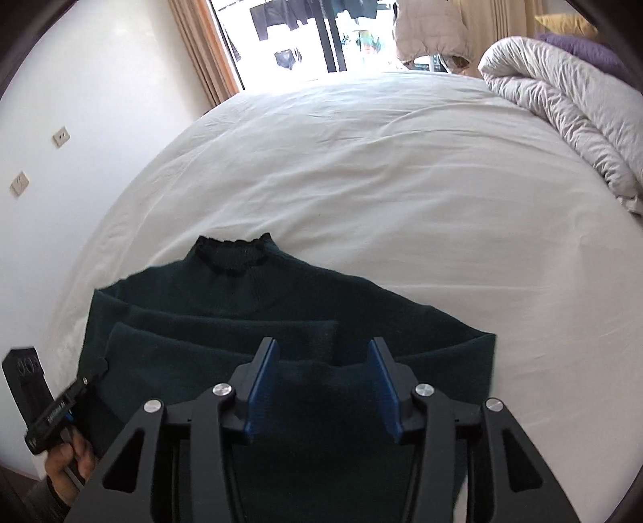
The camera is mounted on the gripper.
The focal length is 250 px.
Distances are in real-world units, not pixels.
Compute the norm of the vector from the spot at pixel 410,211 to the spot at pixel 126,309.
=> around 37.4 cm
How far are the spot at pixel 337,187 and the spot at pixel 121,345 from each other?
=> around 33.6 cm
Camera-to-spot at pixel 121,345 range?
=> around 20.6 cm
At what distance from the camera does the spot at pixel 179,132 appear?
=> around 145.4 cm
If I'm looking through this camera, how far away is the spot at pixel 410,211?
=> around 26.1 cm
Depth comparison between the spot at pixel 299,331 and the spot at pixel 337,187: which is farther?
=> the spot at pixel 337,187
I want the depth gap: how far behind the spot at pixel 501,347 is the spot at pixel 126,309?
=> around 8.4 cm
